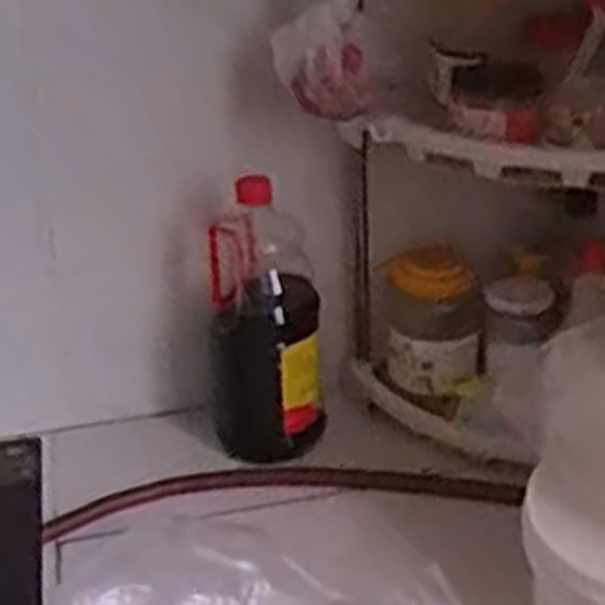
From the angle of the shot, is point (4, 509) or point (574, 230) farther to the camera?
point (574, 230)

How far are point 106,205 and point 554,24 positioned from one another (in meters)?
0.677

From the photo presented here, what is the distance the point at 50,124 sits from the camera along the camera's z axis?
1385mm

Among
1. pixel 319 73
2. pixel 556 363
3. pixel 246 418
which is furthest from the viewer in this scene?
pixel 246 418

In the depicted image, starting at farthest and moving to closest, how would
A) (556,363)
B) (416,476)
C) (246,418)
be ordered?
(246,418)
(416,476)
(556,363)

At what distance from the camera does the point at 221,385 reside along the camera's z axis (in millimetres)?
1249

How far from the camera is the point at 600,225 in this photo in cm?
106.2

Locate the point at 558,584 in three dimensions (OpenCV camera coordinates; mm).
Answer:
(191, 210, 828)

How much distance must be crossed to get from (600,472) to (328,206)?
47.7cm

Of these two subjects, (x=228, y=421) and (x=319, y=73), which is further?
(x=228, y=421)

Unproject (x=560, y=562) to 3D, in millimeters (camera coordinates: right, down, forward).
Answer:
(191, 192, 820)

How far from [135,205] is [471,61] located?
60.7 centimetres

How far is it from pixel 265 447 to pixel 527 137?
0.447 meters

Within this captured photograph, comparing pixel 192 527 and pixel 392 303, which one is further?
pixel 392 303

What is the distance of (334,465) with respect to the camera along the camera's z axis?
113.6 cm

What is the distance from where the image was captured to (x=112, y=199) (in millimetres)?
1509

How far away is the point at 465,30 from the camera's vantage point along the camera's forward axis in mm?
1045

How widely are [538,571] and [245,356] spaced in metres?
0.433

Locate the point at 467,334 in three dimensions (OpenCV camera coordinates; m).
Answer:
(0.165, 0.032, 1.110)

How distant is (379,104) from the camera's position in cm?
105.8

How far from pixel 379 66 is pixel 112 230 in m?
0.614

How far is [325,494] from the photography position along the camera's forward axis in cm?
107.9

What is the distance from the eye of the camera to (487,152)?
991 millimetres
